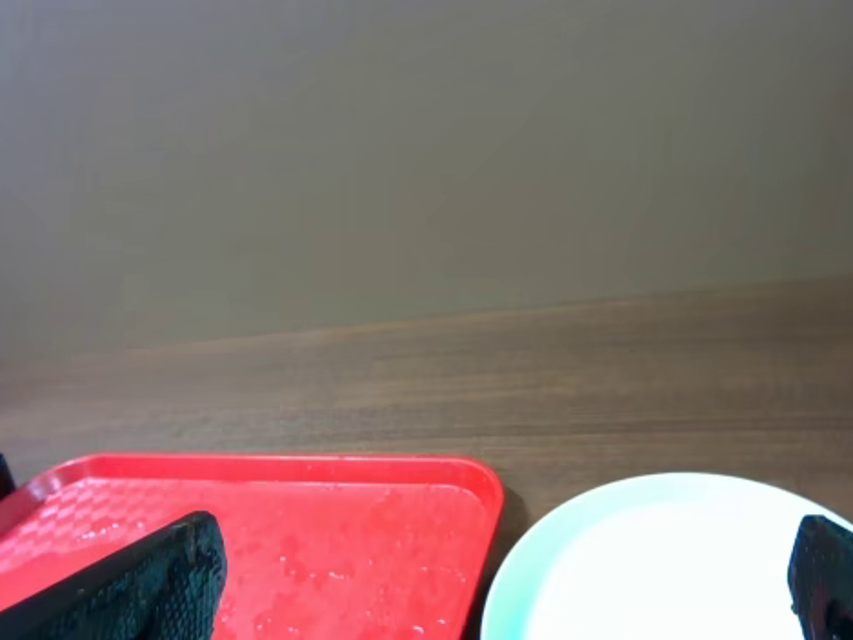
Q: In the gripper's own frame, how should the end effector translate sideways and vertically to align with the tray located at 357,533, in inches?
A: left by 3.8 inches, down by 7.9 inches
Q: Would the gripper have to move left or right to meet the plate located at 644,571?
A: right
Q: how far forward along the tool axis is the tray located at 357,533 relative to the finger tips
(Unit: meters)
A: 0.208 meters
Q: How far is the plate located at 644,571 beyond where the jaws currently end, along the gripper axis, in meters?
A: 0.152 meters
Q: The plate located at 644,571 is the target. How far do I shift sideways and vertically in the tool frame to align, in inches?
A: right by 2.7 inches, down by 6.7 inches
